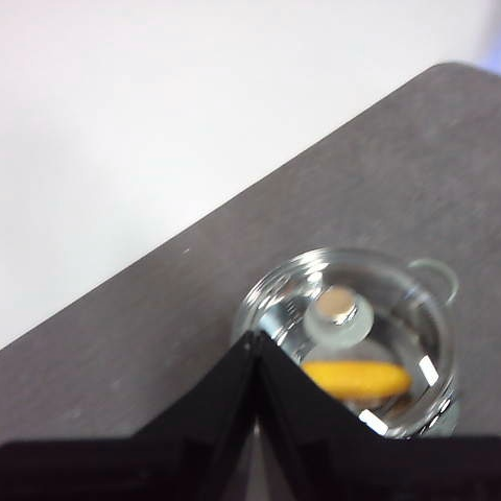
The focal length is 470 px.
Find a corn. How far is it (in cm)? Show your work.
Pixel: (357, 379)
Opposite edges: (356, 360), (356, 401)
Size in pixels = 401 - 360 = 41 px
Real size ~ 4.6 cm
Depth = focal length * real size / size in pixels = 470 * 4.6 / 41 = 52.7 cm
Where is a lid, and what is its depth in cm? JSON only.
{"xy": [352, 318], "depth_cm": 47.8}
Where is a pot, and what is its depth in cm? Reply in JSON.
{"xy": [444, 350], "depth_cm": 49.2}
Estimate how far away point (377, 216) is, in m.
0.816
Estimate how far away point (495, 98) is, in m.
0.963
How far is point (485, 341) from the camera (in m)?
0.630
